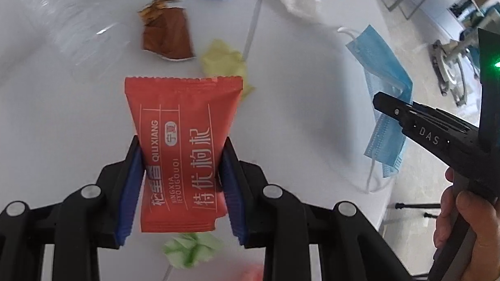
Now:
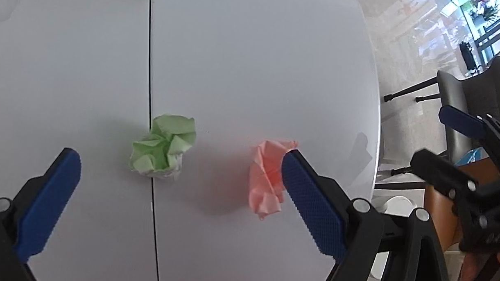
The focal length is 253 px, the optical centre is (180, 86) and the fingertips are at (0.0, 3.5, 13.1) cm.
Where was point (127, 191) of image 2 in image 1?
[151, 265]
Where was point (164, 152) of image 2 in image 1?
[191, 254]
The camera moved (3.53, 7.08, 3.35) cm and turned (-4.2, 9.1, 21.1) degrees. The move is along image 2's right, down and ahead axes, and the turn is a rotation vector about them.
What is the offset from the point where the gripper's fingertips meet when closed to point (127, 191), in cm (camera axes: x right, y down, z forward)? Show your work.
Match in image 1: (151, 265)
Lens distortion: too large to triangulate
Depth by eye ~ 14.6 cm
Right of the camera ~ -3.3 cm
Down from the camera ~ 6.5 cm
Offset = (right, down, depth) - fingertips = (-3.3, 6.5, 14.6) - (0.0, 3.5, 13.1) = (-3.3, 3.0, 1.5) cm
Is that point where the fingertips would close? no
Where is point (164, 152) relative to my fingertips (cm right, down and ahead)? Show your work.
Match in image 1: (191, 254)
Lens distortion: too large to triangulate
Depth by eye ~ 13.1 cm
Right of the camera = (x - centre x) * depth / focal length = (164 - 180) * 13.1 / 253 = -0.8 cm
Down from the camera = (y - centre y) * depth / focal length = (152 - 86) * 13.1 / 253 = 3.4 cm
Offset = (right, down, depth) - fingertips = (-0.8, 3.4, 13.1) - (0.0, 3.5, 13.1) = (-0.8, -0.1, 0.0) cm
Is that point where the fingertips would close? yes
